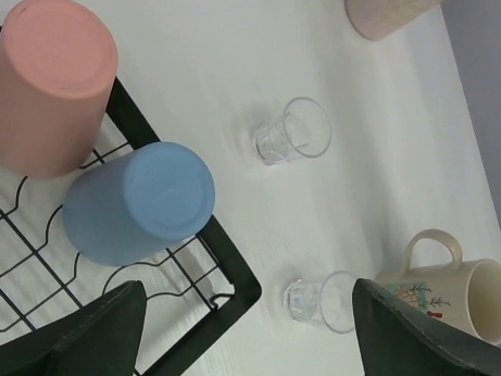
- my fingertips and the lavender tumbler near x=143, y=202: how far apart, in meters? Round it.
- 0.12 m.
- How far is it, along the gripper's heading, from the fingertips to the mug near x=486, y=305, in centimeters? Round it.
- 17 cm.
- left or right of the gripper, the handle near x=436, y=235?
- Right.
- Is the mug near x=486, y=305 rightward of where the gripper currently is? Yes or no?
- Yes.
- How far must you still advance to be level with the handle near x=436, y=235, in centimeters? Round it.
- 22 cm.
